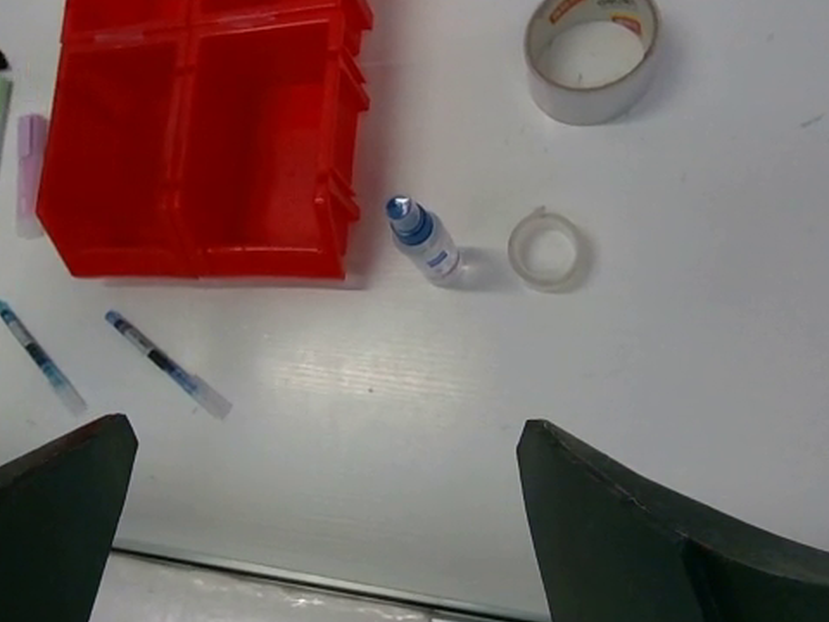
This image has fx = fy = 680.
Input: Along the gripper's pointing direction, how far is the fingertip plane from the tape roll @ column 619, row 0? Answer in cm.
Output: 38.4 cm.
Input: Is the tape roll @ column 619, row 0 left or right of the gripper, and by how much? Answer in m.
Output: It's 0.183 m right.
